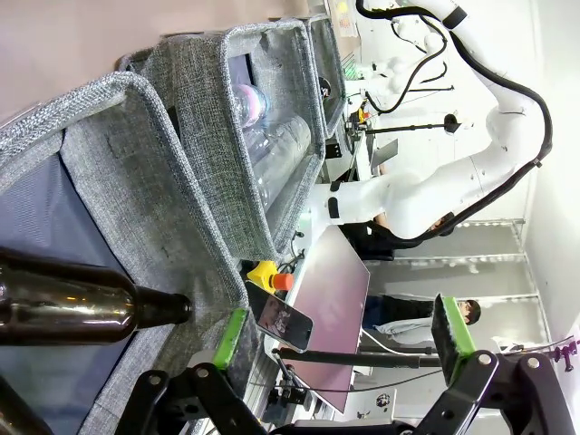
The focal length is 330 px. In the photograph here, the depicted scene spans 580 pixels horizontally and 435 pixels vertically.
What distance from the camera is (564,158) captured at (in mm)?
2302

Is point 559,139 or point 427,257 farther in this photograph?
point 427,257

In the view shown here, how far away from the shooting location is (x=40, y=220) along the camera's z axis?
17.4cm

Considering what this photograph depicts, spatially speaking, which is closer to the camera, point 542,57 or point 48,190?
point 48,190

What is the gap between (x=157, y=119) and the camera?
190 mm

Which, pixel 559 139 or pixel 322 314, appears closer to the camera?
pixel 322 314

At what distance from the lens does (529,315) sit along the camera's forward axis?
9.379ft

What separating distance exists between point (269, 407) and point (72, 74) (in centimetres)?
85.0

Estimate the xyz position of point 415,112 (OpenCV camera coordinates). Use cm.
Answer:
(103.6, -90.5, 248.1)

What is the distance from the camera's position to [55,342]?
14.5 centimetres

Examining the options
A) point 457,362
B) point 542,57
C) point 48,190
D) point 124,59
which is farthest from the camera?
point 542,57

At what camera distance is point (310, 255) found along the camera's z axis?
1.00 m

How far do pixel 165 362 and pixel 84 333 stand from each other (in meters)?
0.12

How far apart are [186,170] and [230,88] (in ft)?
0.22

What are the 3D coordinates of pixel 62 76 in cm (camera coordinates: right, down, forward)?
(-17.2, -11.0, 18.9)

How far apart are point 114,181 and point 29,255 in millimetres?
100

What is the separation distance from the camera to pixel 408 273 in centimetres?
362.8

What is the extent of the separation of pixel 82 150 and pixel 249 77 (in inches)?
12.19

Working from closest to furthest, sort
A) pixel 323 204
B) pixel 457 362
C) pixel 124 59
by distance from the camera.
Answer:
pixel 457 362, pixel 124 59, pixel 323 204

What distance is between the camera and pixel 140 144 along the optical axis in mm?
208

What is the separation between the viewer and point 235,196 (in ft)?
0.90

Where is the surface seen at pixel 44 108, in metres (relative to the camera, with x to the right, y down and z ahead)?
(-0.110, -0.051, 0.112)

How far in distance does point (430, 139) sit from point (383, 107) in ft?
4.23
